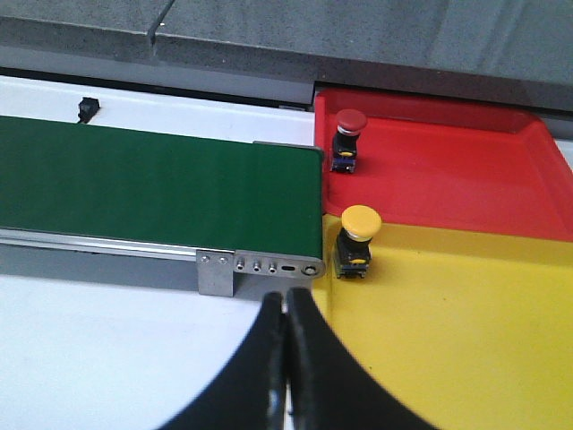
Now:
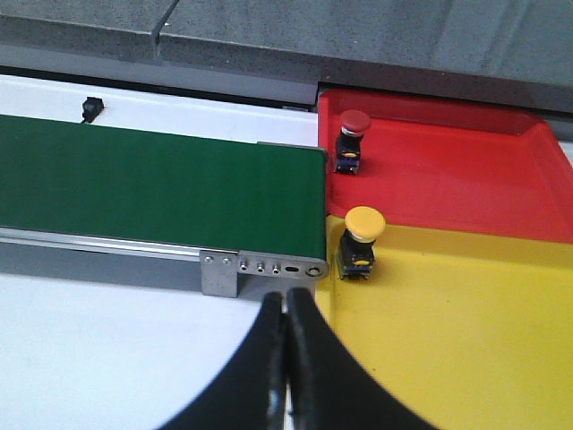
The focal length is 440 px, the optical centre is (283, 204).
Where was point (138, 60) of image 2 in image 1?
[134, 60]
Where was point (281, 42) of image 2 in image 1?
[277, 41]
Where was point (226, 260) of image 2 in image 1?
[222, 259]
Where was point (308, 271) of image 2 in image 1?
[304, 270]
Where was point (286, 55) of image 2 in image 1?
[282, 54]
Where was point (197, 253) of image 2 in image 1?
[193, 252]
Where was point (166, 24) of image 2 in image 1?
[161, 24]
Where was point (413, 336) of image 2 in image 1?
[410, 334]
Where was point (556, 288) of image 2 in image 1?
[553, 286]
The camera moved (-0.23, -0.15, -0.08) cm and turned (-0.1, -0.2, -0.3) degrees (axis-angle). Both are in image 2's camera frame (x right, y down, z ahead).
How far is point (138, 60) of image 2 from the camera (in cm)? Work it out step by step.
In image 1: (134, 60)
Lens distortion: small
Corrected for the turn = (134, 60) rotated by (0.1, 0.2, 0.3) degrees = (136, 59)
Disparity in x = 136 - 138 = -2 px, too small to triangulate
Depth by eye ≈ 60.7 cm
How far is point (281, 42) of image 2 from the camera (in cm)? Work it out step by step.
In image 1: (277, 41)
Lens distortion: small
Corrected for the turn = (277, 41) rotated by (0.1, 0.2, 0.3) degrees = (279, 40)
Disparity in x = 279 - 281 = -2 px, too small to triangulate
Depth by eye ≈ 59.3 cm
